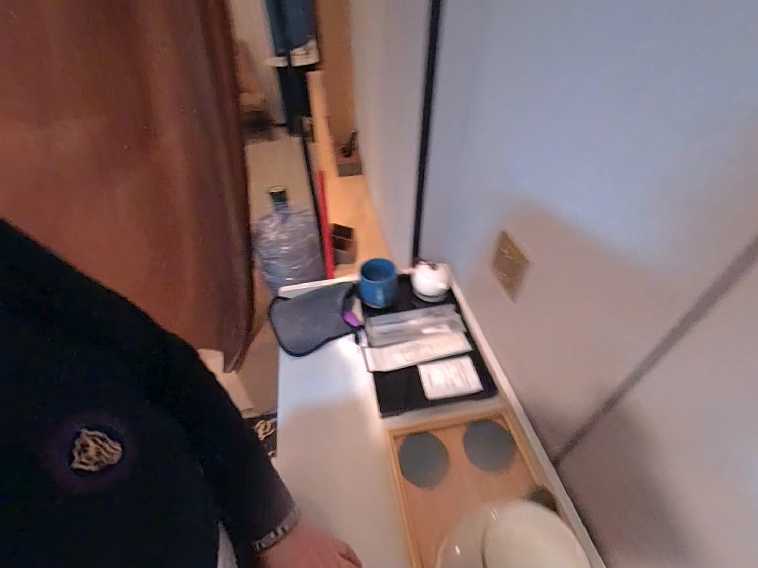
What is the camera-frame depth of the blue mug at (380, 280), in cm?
68.9
